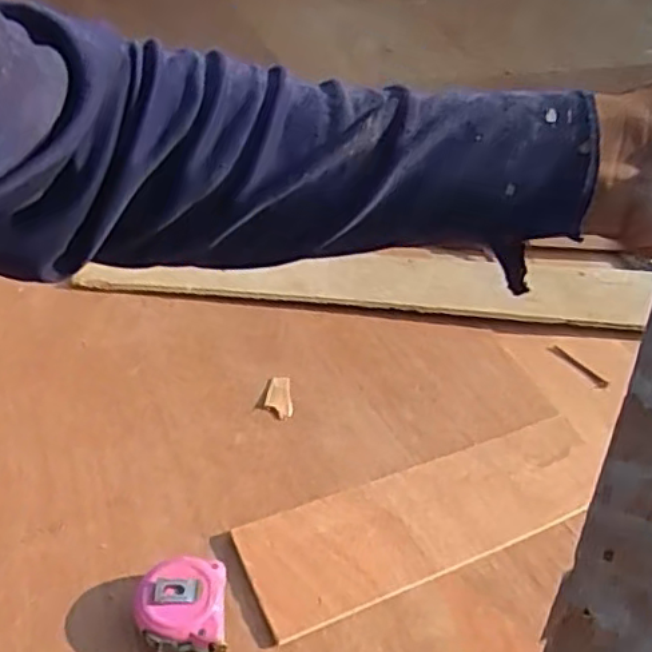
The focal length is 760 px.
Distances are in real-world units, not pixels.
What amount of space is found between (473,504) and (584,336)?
265mm

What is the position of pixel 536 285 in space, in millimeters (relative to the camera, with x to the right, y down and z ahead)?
(236, -46, 847)

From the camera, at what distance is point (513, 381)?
76.8 cm

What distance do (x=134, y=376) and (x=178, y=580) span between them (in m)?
0.246

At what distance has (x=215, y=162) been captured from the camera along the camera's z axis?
31.3 cm

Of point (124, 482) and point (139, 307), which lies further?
point (139, 307)

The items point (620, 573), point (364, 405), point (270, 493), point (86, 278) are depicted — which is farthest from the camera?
point (86, 278)

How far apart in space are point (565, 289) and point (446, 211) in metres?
0.555

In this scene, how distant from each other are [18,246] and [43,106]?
6.5cm

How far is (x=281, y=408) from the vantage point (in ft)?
2.379

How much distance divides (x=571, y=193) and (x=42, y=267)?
227mm

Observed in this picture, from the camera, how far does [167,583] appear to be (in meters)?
0.555

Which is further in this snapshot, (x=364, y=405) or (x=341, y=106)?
(x=364, y=405)

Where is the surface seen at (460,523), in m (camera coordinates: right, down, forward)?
(0.115, 0.168, 0.642)

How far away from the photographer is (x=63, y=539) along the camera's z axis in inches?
24.08

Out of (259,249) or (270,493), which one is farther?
(270,493)

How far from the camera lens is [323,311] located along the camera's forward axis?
2.694 feet

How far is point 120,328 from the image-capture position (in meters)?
0.780

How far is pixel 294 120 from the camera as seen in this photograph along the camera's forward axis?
31.9cm

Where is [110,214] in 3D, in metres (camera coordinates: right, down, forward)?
(-0.088, -0.046, 0.312)

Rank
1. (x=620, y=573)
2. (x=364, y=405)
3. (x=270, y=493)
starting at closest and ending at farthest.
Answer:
(x=620, y=573) < (x=270, y=493) < (x=364, y=405)

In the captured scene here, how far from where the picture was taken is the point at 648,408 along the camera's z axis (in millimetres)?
334

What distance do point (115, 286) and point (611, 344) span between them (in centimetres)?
53.6
